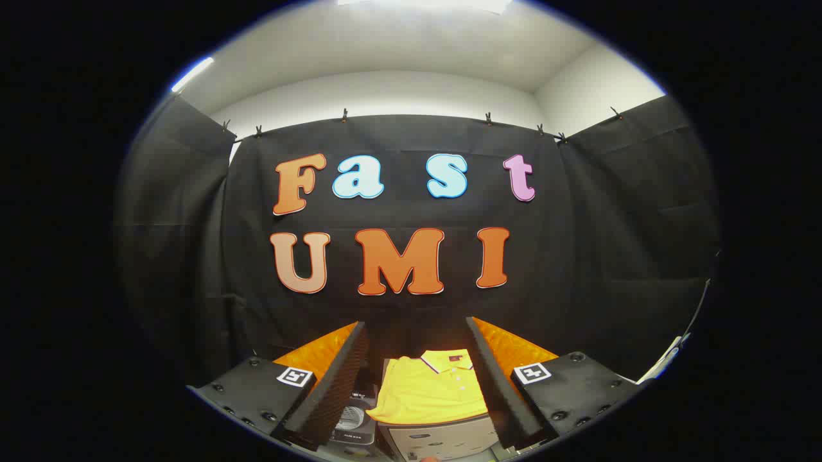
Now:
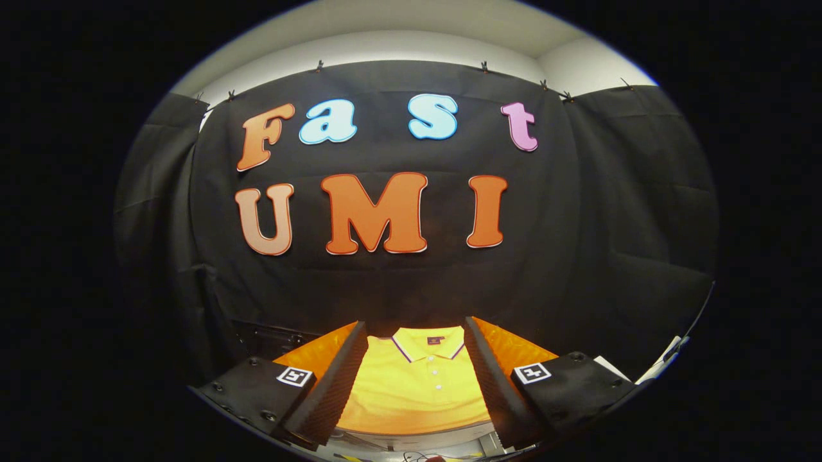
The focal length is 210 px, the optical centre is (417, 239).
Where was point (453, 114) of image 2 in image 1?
[464, 173]
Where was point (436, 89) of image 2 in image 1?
[448, 148]
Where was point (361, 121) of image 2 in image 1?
[387, 180]
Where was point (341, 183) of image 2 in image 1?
[372, 237]
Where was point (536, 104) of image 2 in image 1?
[533, 153]
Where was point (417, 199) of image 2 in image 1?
[436, 250]
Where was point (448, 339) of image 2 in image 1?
[465, 357]
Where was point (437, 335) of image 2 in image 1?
[456, 355]
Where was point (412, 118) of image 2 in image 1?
[430, 178]
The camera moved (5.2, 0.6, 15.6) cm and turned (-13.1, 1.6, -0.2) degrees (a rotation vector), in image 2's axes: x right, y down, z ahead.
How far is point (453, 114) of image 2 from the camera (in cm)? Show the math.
Same point in image 1: (464, 173)
Lens distortion: too large to triangulate
Depth by eye ≈ 71.2 cm
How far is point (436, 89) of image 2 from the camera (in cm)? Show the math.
Same point in image 1: (448, 148)
Lens distortion: too large to triangulate
Depth by eye ≈ 68.9 cm
